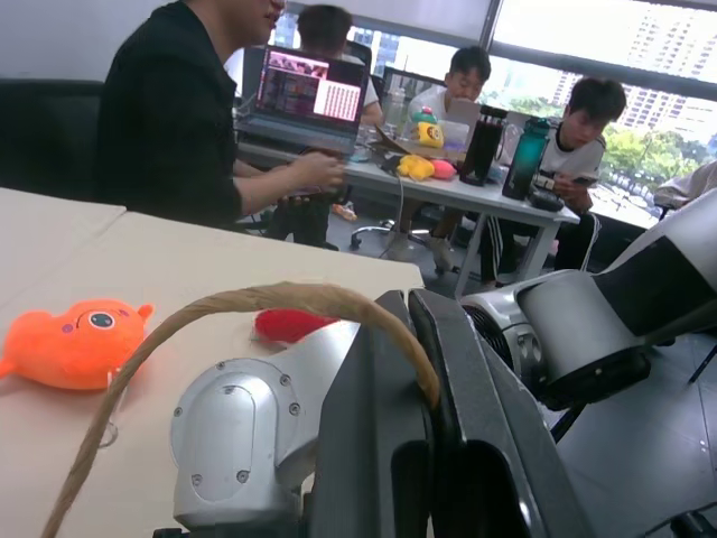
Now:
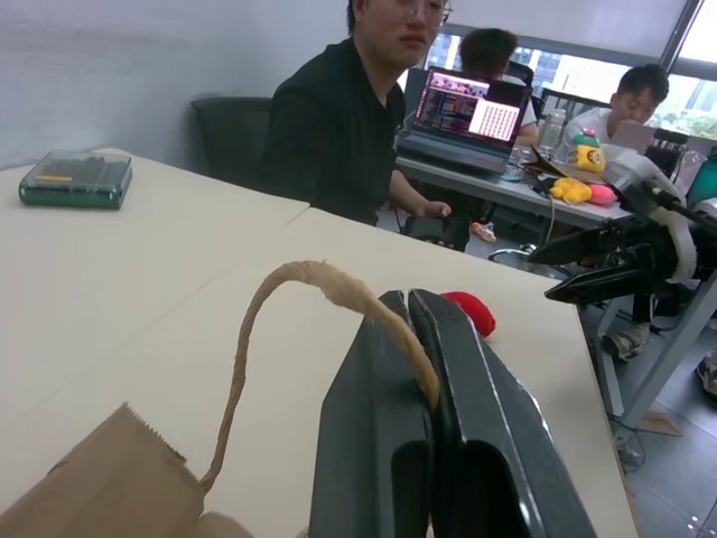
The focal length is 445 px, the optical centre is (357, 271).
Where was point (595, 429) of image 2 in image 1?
hidden
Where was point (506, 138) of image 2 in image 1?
[351, 118]
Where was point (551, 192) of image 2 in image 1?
[398, 170]
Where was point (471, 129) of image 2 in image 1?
[315, 110]
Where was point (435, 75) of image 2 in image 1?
[272, 54]
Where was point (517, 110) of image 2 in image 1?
[358, 89]
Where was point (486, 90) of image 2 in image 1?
[326, 69]
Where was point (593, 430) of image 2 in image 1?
hidden
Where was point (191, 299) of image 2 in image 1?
out of view
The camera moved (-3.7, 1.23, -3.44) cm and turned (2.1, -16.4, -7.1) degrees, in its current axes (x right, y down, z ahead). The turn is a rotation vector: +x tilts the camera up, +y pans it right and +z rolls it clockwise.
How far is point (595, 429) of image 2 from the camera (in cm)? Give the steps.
Match in image 1: hidden, so can't triangulate
Depth by eye ~ 40.8 cm
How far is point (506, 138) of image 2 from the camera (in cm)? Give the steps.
Match in image 1: (351, 118)
Lens distortion: small
Corrected for the turn = (351, 118) rotated by (-2.1, 16.4, 7.1) degrees = (499, 138)
Shift in x = 499 - 506 = -7 px, too small to triangulate
Depth by eye ~ 138.7 cm
